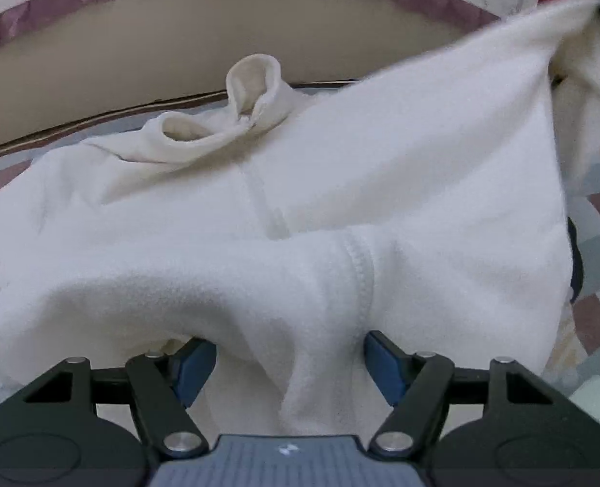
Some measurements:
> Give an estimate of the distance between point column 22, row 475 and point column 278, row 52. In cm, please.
52.9 cm
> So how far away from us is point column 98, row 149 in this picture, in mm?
334 mm
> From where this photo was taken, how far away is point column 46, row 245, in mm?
267 mm
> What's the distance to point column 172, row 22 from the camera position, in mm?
387 mm
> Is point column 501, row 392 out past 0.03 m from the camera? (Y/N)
Y
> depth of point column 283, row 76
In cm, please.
49.9 cm
